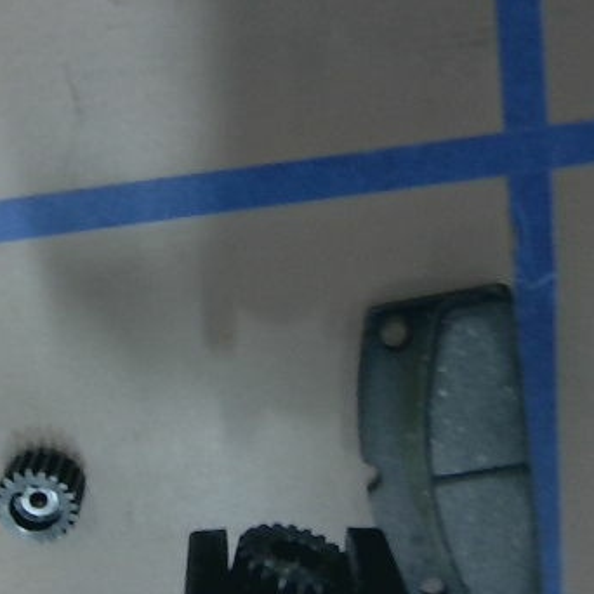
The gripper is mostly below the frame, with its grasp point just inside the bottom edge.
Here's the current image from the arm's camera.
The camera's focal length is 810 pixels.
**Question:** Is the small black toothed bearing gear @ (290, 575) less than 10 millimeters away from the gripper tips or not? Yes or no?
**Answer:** No

